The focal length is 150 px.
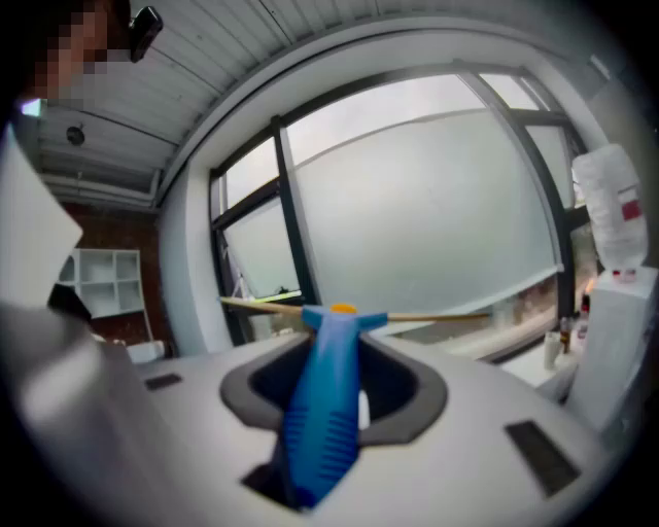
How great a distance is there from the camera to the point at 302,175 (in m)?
1.031

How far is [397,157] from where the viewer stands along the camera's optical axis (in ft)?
2.642

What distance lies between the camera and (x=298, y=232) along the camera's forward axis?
909 mm

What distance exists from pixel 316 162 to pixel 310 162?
52mm

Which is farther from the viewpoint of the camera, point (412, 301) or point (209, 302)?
point (209, 302)

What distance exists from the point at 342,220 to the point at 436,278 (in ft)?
2.104

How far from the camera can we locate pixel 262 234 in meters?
1.231

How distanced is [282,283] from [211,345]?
809 millimetres

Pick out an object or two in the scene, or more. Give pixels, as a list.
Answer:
- glass (432, 215)
- handle (327, 412)

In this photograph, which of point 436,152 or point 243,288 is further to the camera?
point 243,288

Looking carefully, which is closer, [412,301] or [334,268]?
[412,301]

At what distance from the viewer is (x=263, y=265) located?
1.273 metres

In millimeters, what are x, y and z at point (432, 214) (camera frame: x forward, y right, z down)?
(754, 557, -253)

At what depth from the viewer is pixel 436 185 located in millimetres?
739

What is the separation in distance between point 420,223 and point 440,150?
0.499 meters

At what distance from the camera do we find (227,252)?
1.318 m

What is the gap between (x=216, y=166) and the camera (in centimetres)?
130.0

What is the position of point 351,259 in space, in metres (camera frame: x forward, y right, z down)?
(0.921, 0.113, -0.001)
